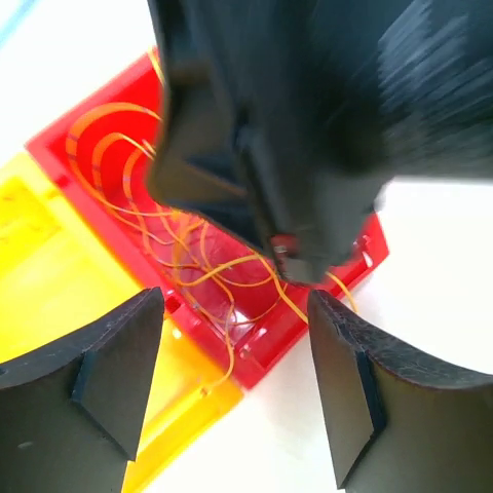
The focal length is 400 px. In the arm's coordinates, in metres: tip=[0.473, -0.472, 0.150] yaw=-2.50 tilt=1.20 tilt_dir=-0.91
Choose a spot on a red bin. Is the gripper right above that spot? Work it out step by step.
Red bin: pixel (272, 354)
Spot straight below the gripper: (248, 331)
Offset right in the image ≈ 0.015 m
Offset up in the image ≈ -0.017 m
Image right, in the arm's axes = (cos(yaw), sin(yaw)) = (cos(-2.50), sin(-2.50)) = (-0.801, -0.598)
Image up, in the arm's axes = (-sin(yaw), cos(yaw)) = (0.598, -0.801)
Move = offset right · image right + offset up · image up = 0.015 · (-0.801, -0.598) + (-0.017) · (0.598, -0.801) = (-0.022, 0.005) m
Target = tip + move = (0.473, -0.472) + (-0.022, 0.005) = (0.451, -0.467) m
Length of the move = √((-0.022)² + 0.005²) = 0.023 m
Lined up (within 0.02 m)? 0.023 ≥ 0.02, so no
